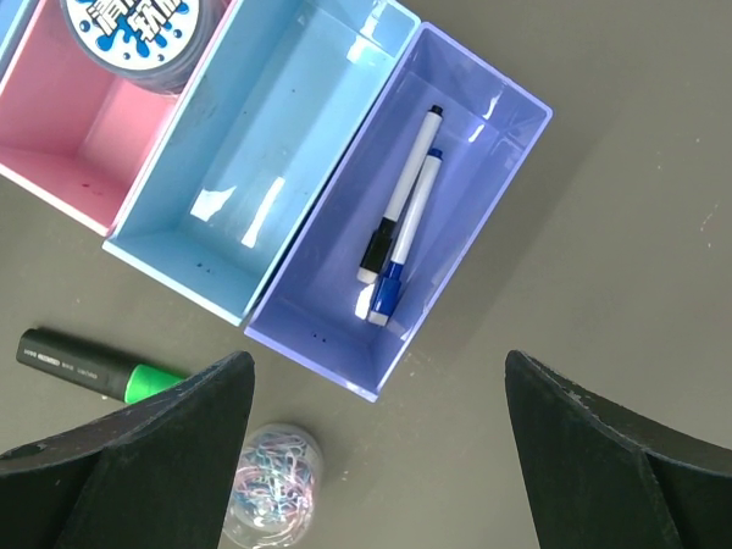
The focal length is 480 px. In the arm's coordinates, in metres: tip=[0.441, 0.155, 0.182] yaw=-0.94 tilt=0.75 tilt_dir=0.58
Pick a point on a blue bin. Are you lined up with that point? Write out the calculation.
Blue bin: pixel (290, 79)
Going straight down, the gripper lands at: (370, 299)
Gap right in the picture ≈ -0.046 m
Gap up in the picture ≈ 0.130 m
Picture right, in the arm's axes = (cos(yaw), sin(yaw)) = (cos(-0.94), sin(-0.94)) = (0.590, -0.808)
Picture up, in the arm's axes = (-sin(yaw), cos(yaw)) = (0.808, 0.590)
Move = gap right × picture right + gap up × picture up = -0.046 × (0.590, -0.808) + 0.130 × (0.808, 0.590) = (0.078, 0.114) m
New position = tip + move = (0.441, 0.155) + (0.078, 0.114) = (0.519, 0.269) m
Length of the move = √(0.078² + 0.114²) = 0.138 m
Lined up (within 0.02 m)? 0.138 ≥ 0.02, so no
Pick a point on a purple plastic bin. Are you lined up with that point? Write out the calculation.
Purple plastic bin: pixel (310, 314)
Going straight down, the gripper lands at: (370, 299)
Gap right in the picture ≈ -0.037 m
Gap up in the picture ≈ -0.010 m
Picture right, in the arm's axes = (cos(yaw), sin(yaw)) = (cos(-0.94), sin(-0.94)) = (0.590, -0.808)
Picture up, in the arm's axes = (-sin(yaw), cos(yaw)) = (0.808, 0.590)
Move = gap right × picture right + gap up × picture up = -0.037 × (0.590, -0.808) + (-0.010) × (0.808, 0.590) = (-0.030, 0.024) m
New position = tip + move = (0.441, 0.155) + (-0.030, 0.024) = (0.411, 0.179) m
Length of the move = √((-0.030)² + 0.024²) = 0.038 m
Lined up (within 0.02 m)? 0.038 ≥ 0.02, so no
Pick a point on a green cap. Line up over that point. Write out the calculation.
Green cap: pixel (148, 381)
Going straight down, the gripper lands at: (370, 299)
Gap right in the picture ≈ -0.140 m
Gap up in the picture ≈ -0.053 m
Picture right, in the arm's axes = (cos(yaw), sin(yaw)) = (cos(-0.94), sin(-0.94)) = (0.590, -0.808)
Picture up, in the arm's axes = (-sin(yaw), cos(yaw)) = (0.808, 0.590)
Move = gap right × picture right + gap up × picture up = -0.140 × (0.590, -0.808) + (-0.053) × (0.808, 0.590) = (-0.125, 0.082) m
New position = tip + move = (0.441, 0.155) + (-0.125, 0.082) = (0.316, 0.237) m
Length of the move = √((-0.125)² + 0.082²) = 0.149 m
Lined up before the move (within 0.02 m)? 0.149 ≥ 0.02, so no
